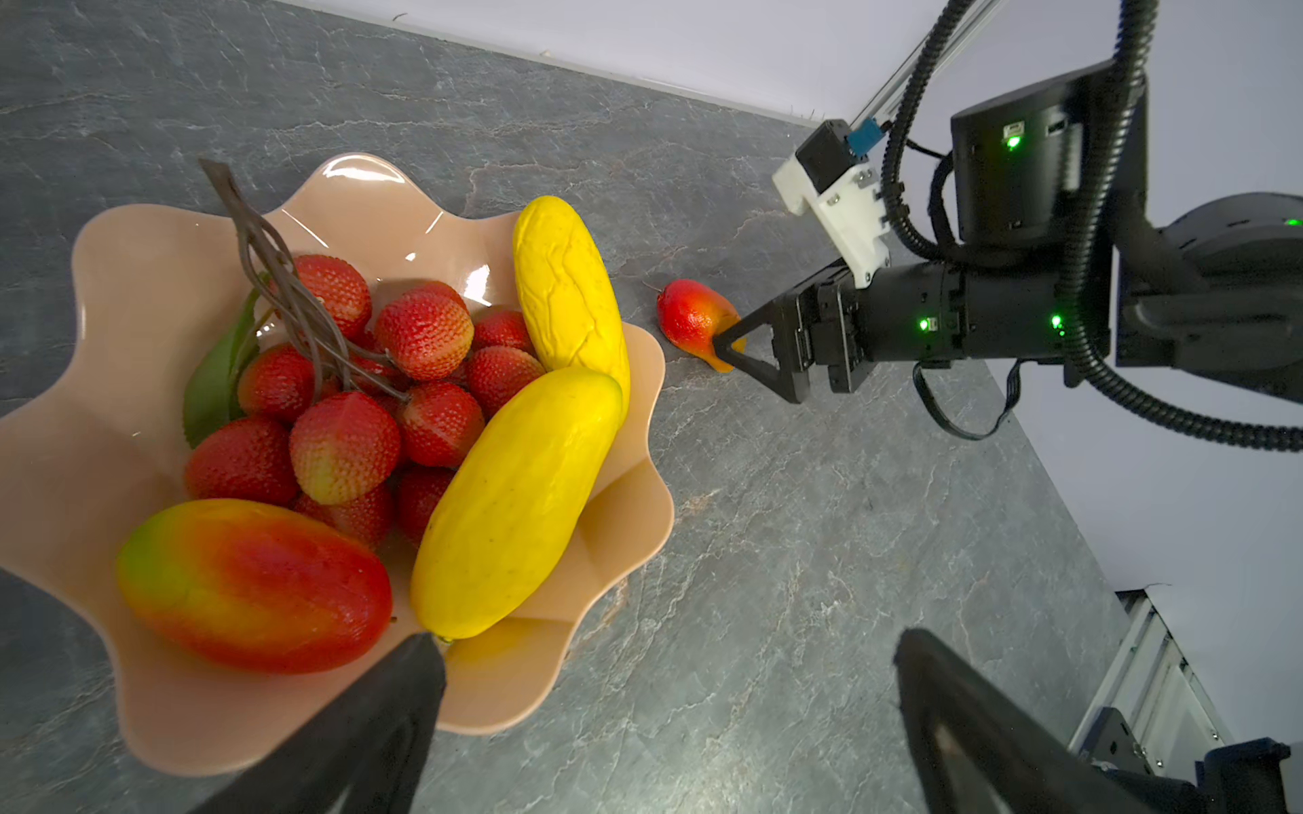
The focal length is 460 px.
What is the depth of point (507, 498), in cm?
18.2
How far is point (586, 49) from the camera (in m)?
0.479
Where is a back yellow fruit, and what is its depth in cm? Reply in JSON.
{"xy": [563, 281], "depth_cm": 23.3}
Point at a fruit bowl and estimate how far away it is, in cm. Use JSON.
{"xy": [224, 716], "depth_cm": 14.5}
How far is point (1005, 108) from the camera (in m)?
0.194
